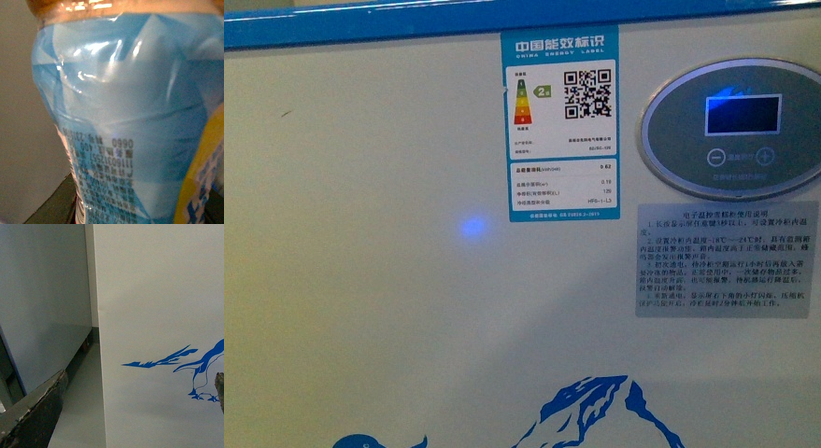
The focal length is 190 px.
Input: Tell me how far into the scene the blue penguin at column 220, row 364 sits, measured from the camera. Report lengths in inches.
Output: 11.1 inches
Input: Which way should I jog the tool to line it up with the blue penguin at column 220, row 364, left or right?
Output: Right
